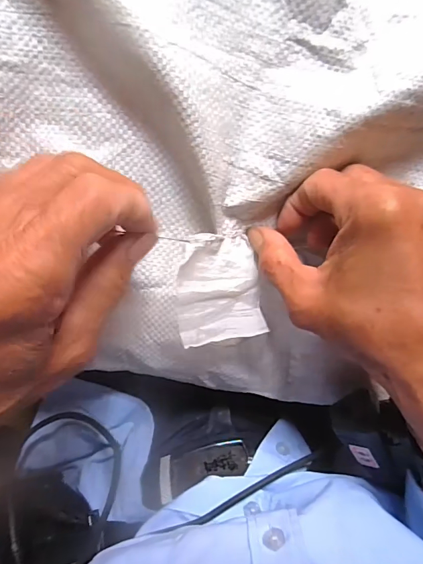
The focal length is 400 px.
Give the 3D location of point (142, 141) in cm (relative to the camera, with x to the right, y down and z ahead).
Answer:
(-4.0, -8.0, 23.3)

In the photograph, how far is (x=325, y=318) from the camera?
20.6cm

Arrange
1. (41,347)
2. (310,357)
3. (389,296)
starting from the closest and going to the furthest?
(41,347) → (389,296) → (310,357)

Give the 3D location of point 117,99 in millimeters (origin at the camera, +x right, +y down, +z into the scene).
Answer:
(-51, -99, 222)

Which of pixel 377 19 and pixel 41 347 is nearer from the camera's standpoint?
pixel 41 347

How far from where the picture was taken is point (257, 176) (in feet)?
0.777

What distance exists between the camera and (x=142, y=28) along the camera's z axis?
0.194m

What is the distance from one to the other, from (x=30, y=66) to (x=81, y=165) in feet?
0.279

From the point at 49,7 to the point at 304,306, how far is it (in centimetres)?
19.6

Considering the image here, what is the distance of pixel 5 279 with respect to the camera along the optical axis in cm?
13.9

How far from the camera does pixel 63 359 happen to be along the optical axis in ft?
0.568

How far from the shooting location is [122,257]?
0.607 feet

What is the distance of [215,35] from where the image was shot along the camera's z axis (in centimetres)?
21.2

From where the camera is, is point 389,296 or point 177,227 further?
point 177,227

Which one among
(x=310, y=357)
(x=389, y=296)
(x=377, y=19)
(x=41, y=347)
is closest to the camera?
(x=41, y=347)

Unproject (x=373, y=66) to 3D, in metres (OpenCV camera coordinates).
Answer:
(0.087, -0.116, 0.216)

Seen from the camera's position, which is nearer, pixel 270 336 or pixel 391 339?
pixel 391 339

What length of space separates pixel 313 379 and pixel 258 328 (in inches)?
2.96

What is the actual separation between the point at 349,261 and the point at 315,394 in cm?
13.6

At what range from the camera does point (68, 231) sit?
0.149m

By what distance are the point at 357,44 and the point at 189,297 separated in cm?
16.5

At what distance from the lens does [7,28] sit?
203mm

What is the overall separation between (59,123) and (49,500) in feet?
1.000
